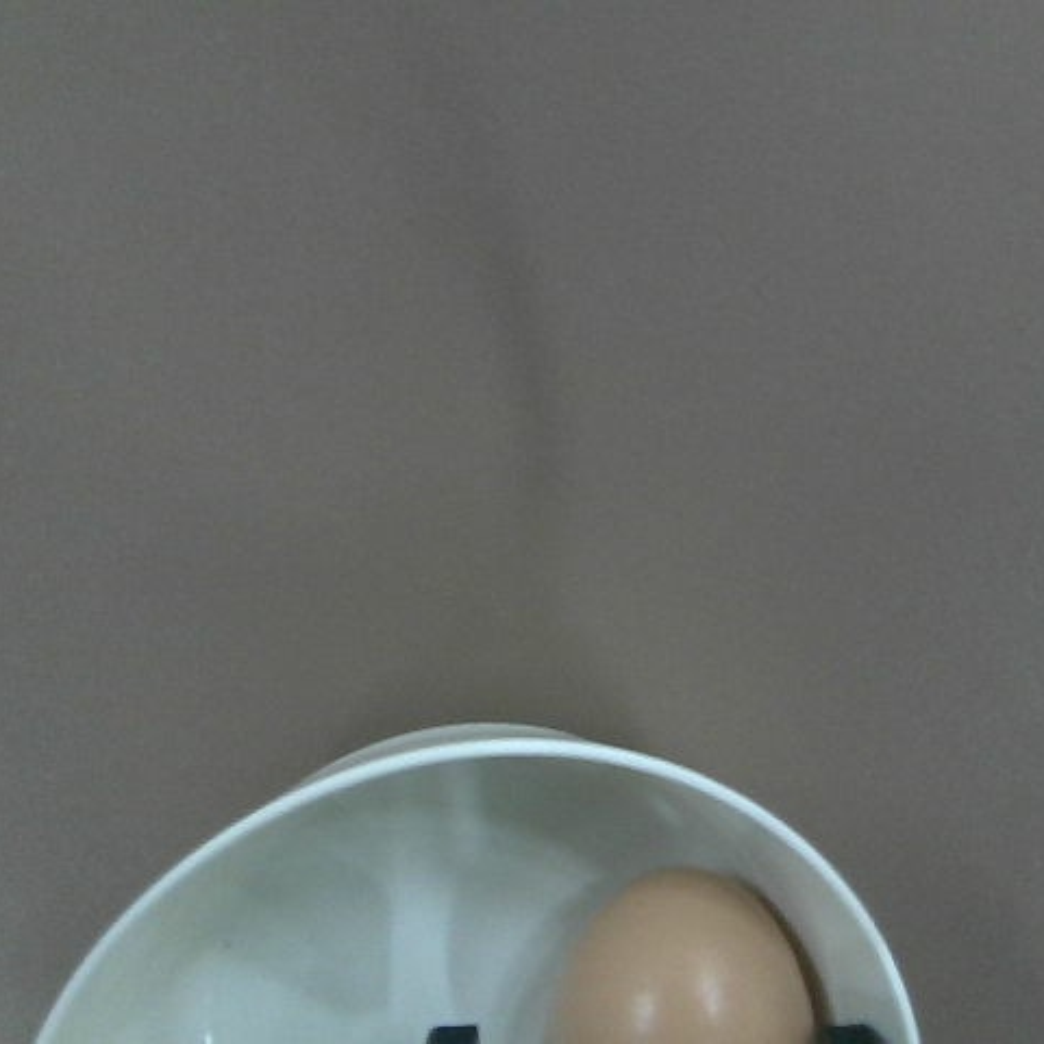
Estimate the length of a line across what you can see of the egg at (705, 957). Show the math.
Physical span ~ 3.6 cm
Endpoints: (570, 957), (797, 957)
Span in the image = 797 - 570 = 227 px
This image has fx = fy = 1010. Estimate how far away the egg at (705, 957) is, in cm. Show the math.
Depth = focal length * physical span / span in the image = 1010 * 3.6 / 227 = 16.0 cm
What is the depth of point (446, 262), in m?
0.169
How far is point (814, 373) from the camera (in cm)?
17.3
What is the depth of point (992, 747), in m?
0.182
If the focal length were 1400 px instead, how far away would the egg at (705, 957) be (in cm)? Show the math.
Depth = focal length * physical span / span in the image = 1400 * 3.6 / 227 = 22.2 cm
